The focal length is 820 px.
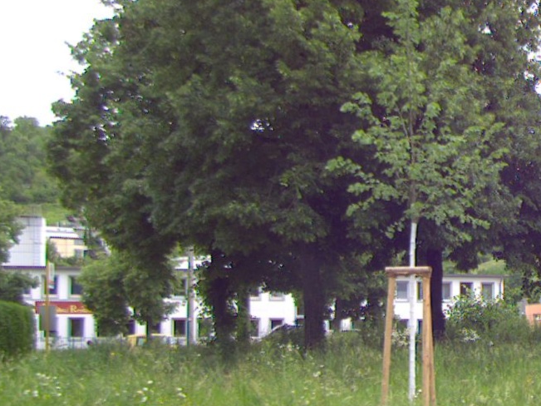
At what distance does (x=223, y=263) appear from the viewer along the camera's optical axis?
28757 millimetres

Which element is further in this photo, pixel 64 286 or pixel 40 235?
pixel 40 235

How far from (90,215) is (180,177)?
12037 mm

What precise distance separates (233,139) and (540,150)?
6849mm

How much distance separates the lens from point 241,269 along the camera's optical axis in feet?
92.9

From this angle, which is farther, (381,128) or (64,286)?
(64,286)

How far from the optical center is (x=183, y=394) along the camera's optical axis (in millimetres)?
9739

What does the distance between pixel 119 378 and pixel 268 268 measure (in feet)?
61.0

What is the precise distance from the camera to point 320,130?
17.6 meters

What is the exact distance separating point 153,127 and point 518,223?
8.61 m

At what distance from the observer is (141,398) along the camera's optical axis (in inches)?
387

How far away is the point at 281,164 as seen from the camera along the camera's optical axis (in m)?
17.0

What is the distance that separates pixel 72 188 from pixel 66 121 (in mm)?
3686

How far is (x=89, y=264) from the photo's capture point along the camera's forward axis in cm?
6153

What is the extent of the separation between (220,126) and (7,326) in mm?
12519

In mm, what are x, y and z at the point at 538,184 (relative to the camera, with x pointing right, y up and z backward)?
(6215, 519, -18697)

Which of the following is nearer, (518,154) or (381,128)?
(381,128)

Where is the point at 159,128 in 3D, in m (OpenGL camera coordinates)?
(-2.41, 1.59, -20.67)

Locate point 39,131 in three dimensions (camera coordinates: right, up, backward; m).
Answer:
(-6.71, 1.97, -28.05)

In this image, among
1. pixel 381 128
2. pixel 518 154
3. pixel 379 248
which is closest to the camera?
pixel 381 128

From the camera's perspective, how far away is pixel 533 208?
19.0 m

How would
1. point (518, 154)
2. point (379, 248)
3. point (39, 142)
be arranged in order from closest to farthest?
point (518, 154) < point (379, 248) < point (39, 142)

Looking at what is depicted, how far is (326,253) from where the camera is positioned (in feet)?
81.3
